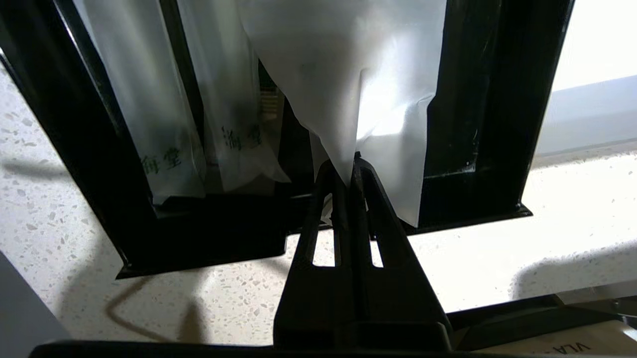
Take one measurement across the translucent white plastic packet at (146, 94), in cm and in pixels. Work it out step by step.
Actual size ≈ 2.8 cm
Edges: (119, 106), (181, 81)
Size in the image = sqrt((181 - 119)^2 + (106 - 81)^2) = 67 px
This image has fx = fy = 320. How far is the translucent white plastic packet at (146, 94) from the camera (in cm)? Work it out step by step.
Depth = focal length * actual size / size in the image = 320 * 2.8 / 67 = 13.4 cm
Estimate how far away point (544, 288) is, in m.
0.267
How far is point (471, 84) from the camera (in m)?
0.168
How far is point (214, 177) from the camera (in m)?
0.174
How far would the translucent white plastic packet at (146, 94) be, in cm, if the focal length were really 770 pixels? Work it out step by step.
Depth = focal length * actual size / size in the image = 770 * 2.8 / 67 = 32.2 cm
